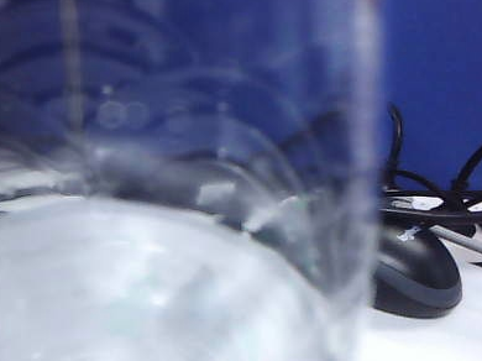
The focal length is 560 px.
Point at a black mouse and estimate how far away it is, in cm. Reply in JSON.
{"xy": [417, 276], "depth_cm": 26.3}
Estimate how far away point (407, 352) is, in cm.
24.8
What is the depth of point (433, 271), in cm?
26.5
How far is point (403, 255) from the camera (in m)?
0.267
